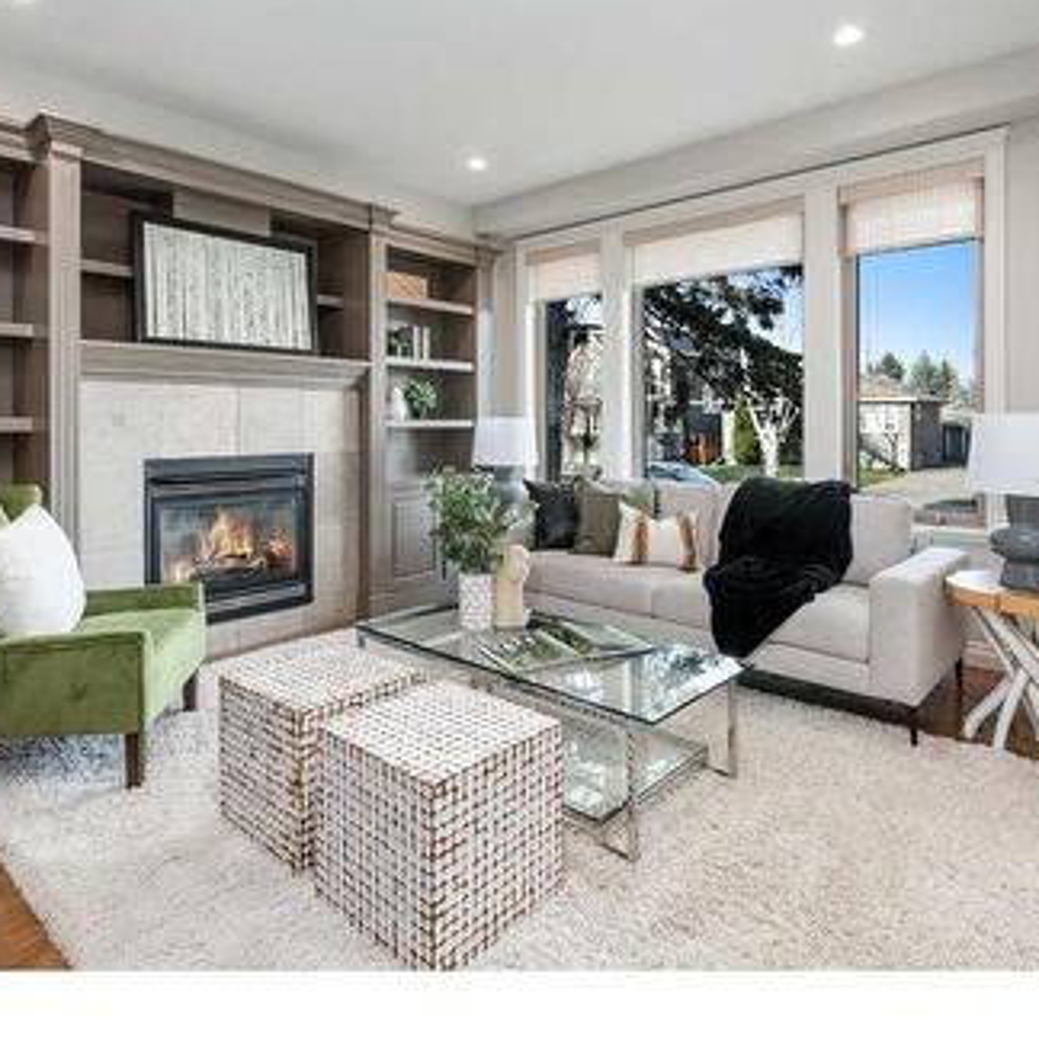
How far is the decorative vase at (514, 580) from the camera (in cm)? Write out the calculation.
Edge pixels: (513, 542), (510, 628)
Physical size ~ 32.0 cm
Apparent size = sqrt((513 - 510)**2 + (628 - 542)**2) = 86 px
Focal length ~ 760 px
Distance = focal length * physical size / apparent size = 760 * 32.0 / 86 = 282.8 cm
